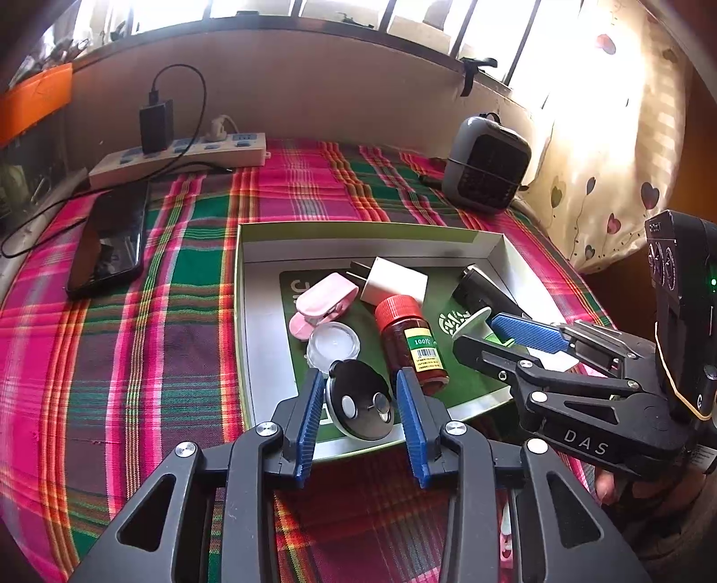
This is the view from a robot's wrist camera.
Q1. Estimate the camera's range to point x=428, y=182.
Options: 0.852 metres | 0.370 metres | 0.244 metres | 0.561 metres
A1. 0.370 metres

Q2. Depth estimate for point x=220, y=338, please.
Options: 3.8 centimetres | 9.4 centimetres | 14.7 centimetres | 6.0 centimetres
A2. 14.7 centimetres

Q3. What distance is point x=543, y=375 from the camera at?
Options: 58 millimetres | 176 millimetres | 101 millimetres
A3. 101 millimetres

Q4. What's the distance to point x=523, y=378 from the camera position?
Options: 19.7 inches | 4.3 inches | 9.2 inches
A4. 4.3 inches

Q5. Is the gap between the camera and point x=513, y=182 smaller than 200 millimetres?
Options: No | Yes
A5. No

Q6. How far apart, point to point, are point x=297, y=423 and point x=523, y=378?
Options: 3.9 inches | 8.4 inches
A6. 3.9 inches

